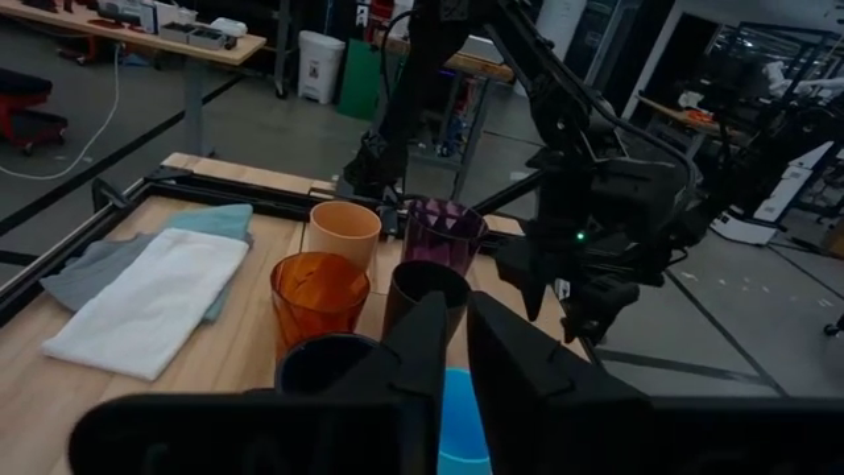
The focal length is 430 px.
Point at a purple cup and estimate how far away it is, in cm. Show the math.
Location: (450, 218)
Edge pixels: (406, 226), (479, 244)
Apparent size = sqrt((479 - 406)^2 + (244 - 226)^2) = 75 px
Physical size ≈ 8.2 cm
Distance from the camera = focal length * physical size / apparent size = 430 * 8.2 / 75 = 47.0 cm
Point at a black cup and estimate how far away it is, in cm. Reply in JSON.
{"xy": [423, 277], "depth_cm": 42.9}
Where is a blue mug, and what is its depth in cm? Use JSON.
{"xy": [455, 433], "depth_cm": 37.4}
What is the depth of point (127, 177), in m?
2.296
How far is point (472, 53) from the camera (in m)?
2.313
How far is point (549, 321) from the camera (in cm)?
70.7
